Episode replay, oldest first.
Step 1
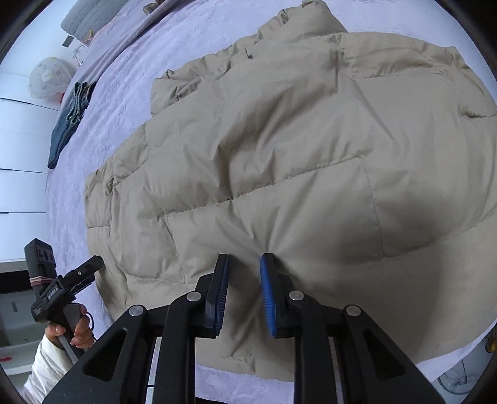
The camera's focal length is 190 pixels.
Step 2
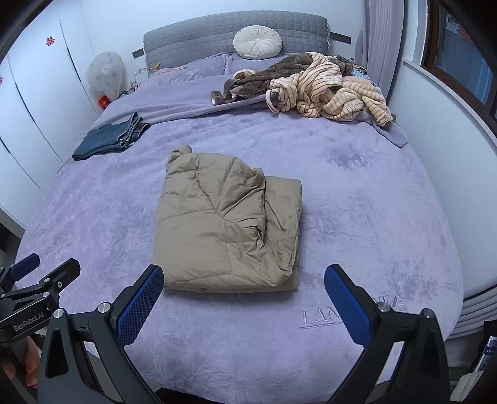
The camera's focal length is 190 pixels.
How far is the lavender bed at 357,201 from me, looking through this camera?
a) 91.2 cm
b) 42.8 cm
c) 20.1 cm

b

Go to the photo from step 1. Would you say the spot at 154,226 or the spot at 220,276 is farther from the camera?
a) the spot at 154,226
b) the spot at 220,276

a

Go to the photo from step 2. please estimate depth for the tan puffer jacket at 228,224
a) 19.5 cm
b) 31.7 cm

b

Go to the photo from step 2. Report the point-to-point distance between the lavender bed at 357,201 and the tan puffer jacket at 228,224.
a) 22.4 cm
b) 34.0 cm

b

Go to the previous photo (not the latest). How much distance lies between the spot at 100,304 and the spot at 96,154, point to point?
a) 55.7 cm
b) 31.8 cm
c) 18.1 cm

b

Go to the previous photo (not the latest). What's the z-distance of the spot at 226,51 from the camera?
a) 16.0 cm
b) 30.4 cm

a

